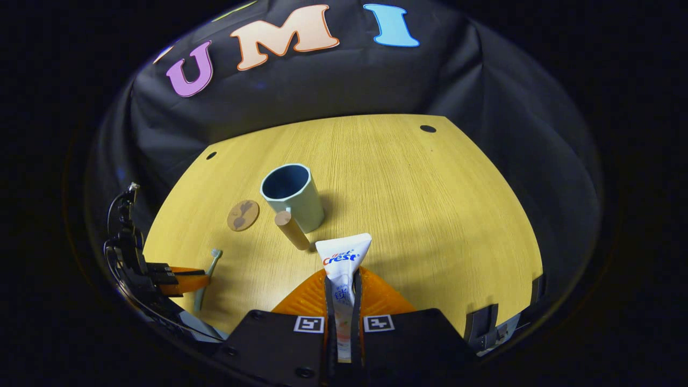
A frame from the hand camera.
Question: I'm checking: the toothpaste seen at (343, 258) further than 10 inches from the camera? True or false?
Answer: False

Question: In this picture, how far from the camera is the point at (272, 167)? No need to be exact.
Answer: About 16 inches

Question: Depth of the coaster seen at (243, 215) from the viewer? No need to be exact.
Answer: About 12 inches

Question: Tell me the distance from the viewpoint to the point at (457, 249). No need to be exact.
Answer: About 8 inches

Question: I'd like the distance from the camera to the point at (358, 288). No need to be exact.
Answer: About 4 inches

Question: Estimate how far from the lens the point at (324, 184) is. No need to be exact.
Answer: About 13 inches

Question: If I'm looking through this camera, how far away is the point at (368, 133)? No need to be exact.
Answer: About 18 inches

